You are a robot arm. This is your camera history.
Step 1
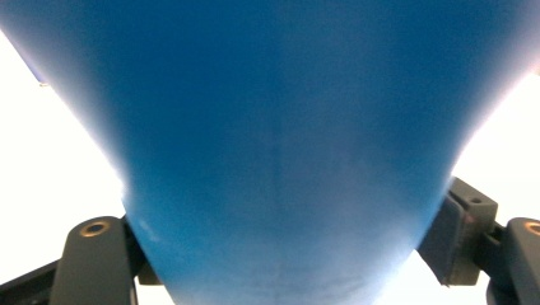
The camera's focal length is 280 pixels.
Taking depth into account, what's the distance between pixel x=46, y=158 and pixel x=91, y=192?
5.8cm.
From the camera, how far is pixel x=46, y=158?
20.7cm.
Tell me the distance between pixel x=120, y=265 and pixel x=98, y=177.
16.3cm.
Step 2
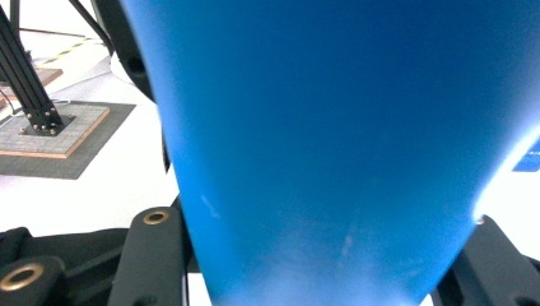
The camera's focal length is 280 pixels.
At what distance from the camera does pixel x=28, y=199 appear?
103.5cm.
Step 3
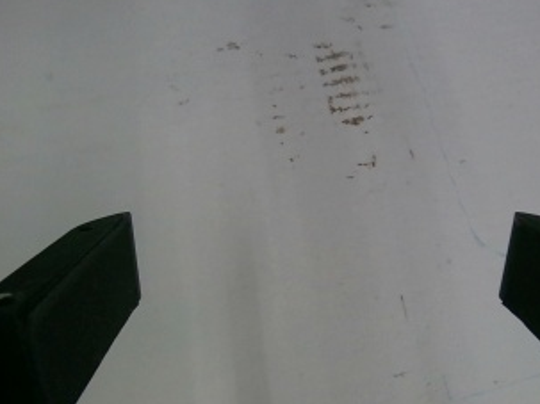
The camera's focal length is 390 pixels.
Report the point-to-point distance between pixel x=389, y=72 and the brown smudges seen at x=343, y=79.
3.9cm.
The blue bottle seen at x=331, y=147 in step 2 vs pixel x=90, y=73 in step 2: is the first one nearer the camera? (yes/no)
Yes.
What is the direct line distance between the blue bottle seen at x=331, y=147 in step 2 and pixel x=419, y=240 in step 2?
3.0cm.
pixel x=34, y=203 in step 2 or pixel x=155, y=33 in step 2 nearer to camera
Pixel x=155, y=33 in step 2.
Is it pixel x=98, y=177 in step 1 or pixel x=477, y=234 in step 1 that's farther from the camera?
Pixel x=98, y=177 in step 1.
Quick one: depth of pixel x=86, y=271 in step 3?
7.3cm.
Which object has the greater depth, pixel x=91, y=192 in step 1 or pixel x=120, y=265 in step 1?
Pixel x=91, y=192 in step 1.
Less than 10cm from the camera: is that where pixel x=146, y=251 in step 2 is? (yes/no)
Yes.
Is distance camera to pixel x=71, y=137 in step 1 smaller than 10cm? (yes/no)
No.
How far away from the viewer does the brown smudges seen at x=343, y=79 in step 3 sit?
28.6cm.
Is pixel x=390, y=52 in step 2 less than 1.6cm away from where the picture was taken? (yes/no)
No.
